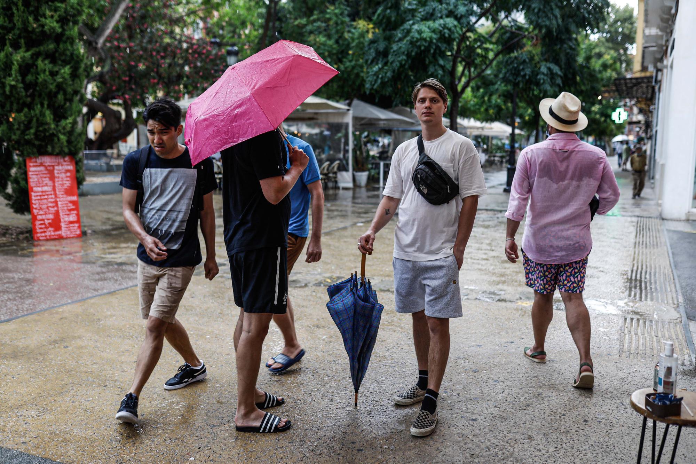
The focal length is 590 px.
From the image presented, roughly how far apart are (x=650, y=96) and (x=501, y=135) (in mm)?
10201

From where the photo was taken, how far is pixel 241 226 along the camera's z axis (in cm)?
313

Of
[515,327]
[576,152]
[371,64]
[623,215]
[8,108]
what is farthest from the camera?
[371,64]

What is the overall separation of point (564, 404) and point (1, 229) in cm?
1016

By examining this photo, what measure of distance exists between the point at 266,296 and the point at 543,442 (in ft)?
5.42

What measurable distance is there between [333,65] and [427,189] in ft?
53.8

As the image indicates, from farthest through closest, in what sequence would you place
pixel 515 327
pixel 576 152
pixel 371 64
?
pixel 371 64 > pixel 515 327 > pixel 576 152

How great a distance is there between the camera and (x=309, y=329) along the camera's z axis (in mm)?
5074

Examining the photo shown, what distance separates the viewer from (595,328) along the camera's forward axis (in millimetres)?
5047

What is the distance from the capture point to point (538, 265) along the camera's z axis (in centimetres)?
404

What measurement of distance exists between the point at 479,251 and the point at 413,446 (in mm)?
5682

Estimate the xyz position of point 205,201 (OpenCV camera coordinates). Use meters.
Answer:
(-0.86, -0.19, 3.60)

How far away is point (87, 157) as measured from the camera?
921 inches

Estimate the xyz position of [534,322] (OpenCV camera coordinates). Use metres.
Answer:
(1.33, 0.65, 4.23)

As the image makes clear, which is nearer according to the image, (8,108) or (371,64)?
(8,108)

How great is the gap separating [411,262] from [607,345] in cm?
213

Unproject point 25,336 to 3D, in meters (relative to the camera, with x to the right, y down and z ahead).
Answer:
(-2.62, 0.85, 4.81)

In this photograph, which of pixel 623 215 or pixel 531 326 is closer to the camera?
pixel 531 326

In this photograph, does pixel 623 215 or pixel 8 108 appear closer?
pixel 8 108

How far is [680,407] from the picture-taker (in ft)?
7.93

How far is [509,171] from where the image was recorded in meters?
18.7

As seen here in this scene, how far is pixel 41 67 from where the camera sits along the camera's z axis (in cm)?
896

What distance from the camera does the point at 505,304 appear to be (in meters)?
5.80
